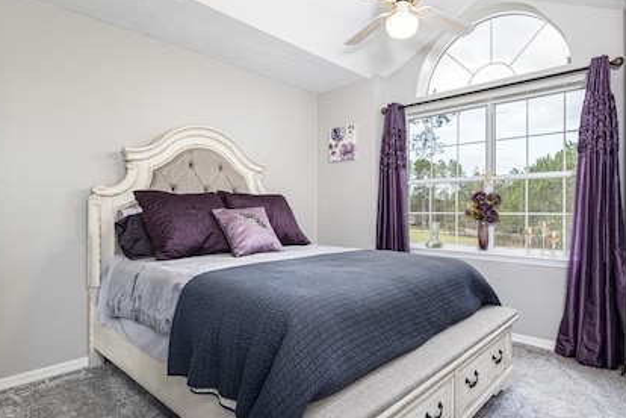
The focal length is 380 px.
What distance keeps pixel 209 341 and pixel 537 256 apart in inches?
102

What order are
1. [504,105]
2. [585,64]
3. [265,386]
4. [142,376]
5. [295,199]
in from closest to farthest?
[265,386] → [142,376] → [585,64] → [504,105] → [295,199]

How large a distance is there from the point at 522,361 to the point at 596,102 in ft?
6.22

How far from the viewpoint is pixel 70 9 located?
268cm

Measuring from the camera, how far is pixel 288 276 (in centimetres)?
173

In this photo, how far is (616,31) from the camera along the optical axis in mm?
2462

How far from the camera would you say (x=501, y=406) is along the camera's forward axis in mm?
1969

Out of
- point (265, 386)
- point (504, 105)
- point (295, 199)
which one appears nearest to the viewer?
point (265, 386)

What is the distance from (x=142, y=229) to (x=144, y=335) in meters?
0.78

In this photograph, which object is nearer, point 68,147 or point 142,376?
point 142,376

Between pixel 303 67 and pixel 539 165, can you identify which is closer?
pixel 539 165

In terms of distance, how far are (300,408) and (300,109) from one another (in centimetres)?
354

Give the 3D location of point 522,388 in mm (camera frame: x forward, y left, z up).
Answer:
(2164, -1265, -1074)

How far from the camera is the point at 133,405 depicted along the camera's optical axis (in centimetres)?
214

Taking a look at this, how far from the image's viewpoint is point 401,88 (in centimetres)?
378

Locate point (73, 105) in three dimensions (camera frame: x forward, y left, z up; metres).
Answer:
(2.70, 1.61, 0.70)

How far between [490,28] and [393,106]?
107 cm

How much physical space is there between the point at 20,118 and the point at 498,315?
3096 millimetres

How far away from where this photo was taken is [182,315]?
170cm

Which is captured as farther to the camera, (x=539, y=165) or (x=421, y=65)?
(x=421, y=65)

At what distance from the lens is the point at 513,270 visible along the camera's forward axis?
3.00 metres

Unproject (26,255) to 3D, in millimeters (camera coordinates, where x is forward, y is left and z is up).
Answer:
(2509, 1768, -286)

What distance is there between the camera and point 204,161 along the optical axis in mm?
3256
